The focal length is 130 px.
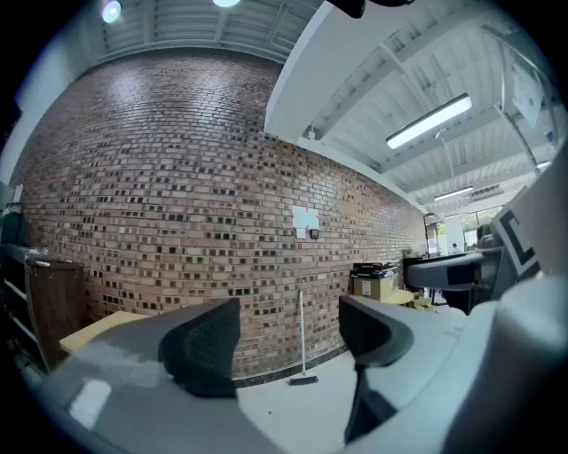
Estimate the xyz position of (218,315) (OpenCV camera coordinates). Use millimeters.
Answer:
(-36, 44, 59)

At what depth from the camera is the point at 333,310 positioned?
123.8cm

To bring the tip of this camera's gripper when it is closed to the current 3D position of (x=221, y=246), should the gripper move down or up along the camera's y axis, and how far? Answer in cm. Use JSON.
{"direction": "down", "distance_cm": 6.2}

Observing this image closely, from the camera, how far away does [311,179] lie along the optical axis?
1.417m

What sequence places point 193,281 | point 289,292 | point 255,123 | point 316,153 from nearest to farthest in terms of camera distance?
point 193,281 < point 289,292 < point 255,123 < point 316,153

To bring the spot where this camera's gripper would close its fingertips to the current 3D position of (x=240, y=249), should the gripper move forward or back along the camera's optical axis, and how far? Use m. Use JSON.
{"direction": "forward", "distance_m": 0.890}

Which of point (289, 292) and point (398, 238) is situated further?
point (398, 238)

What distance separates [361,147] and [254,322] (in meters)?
2.750

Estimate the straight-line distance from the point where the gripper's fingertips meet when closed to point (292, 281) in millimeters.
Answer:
1086

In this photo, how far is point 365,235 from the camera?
5.372ft

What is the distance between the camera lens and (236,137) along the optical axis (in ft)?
3.732

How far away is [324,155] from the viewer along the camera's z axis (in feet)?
5.208

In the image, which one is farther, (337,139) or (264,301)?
(337,139)

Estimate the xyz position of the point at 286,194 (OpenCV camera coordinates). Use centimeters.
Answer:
(-0.9, -34.4, 124.8)

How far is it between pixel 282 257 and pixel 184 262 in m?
0.767

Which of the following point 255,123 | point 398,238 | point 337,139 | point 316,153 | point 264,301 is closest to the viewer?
point 264,301

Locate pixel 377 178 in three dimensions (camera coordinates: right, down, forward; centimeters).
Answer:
(166.3, -96.3, 211.2)

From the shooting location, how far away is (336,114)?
1.250m

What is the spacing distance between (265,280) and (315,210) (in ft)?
2.728

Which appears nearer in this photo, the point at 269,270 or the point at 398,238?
the point at 269,270

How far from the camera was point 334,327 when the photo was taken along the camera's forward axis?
1208 mm

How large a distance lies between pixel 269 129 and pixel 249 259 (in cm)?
134.7

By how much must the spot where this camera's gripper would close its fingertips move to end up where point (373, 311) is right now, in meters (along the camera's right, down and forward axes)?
(0.035, -0.013, -0.056)

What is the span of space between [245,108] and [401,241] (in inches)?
130.22

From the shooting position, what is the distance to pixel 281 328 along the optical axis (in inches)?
39.49

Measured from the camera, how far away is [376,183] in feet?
6.743

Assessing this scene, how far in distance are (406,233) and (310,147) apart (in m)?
2.594
